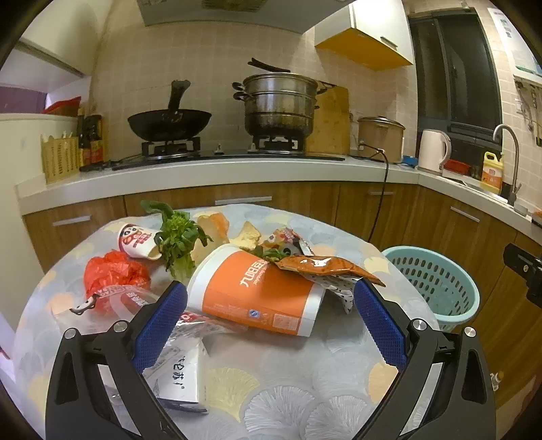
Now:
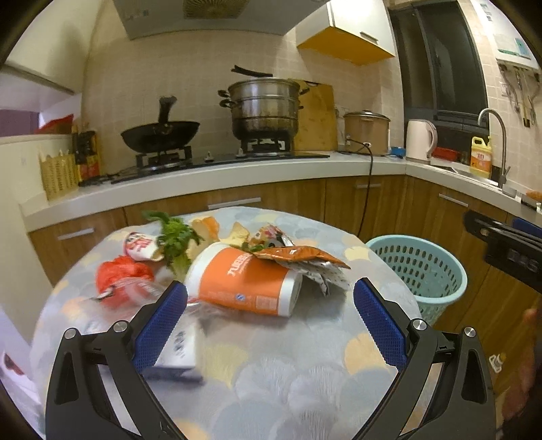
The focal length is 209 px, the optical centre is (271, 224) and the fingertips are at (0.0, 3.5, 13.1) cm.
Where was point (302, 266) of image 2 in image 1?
[329, 280]
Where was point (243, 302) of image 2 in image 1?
[257, 319]
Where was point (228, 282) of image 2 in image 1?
[240, 293]
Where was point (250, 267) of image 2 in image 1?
[267, 278]
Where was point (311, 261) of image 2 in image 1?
[342, 276]
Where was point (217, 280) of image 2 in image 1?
[227, 290]
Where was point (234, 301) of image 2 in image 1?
[246, 317]
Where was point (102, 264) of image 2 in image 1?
[93, 259]
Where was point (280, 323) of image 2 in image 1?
[297, 344]
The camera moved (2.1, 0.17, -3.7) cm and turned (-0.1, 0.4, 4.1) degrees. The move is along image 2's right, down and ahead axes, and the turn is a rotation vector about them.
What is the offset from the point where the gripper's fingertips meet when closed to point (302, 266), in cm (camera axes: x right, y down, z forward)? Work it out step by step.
In image 1: (329, 280)
Lens distortion: too large to triangulate
Depth by eye ≈ 20.3 cm
Right of the camera = (x - centre x) · depth / focal length = (302 - 271) · 20.3 / 209 = 3.0 cm
Down from the camera = (y - centre y) · depth / focal length = (266 - 224) · 20.3 / 209 = 4.1 cm
Offset = (right, down, depth) - fingertips = (3.0, 4.1, 20.3) - (0.0, 3.5, 13.1) = (3.0, 0.6, 7.2) cm
Between the fingers? no
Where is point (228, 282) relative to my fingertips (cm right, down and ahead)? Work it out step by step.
In image 1: (240, 293)
Lens distortion: small
With the camera's turn undone = (240, 293) rotated by (0.1, -0.4, -4.1) degrees = (244, 295)
Parallax in x = 244 - 228 = 16 px
Pixels from centre = 244 - 271 = -27 px
Depth = (focal length · move right - pixels from centre · move ahead) / parallax = (209 · 2.1 - (-27) · (-3.7)) / 16 = (438.9 - 99.9) / 16 = 339 / 16 = 21.2 cm
Right of the camera ≈ -4.5 cm
Down from the camera ≈ 6.1 cm
Offset = (right, down, depth) - fingertips = (-4.5, 6.1, 21.2) - (0.0, 3.5, 13.1) = (-4.5, 2.6, 8.1) cm
Between the fingers? no
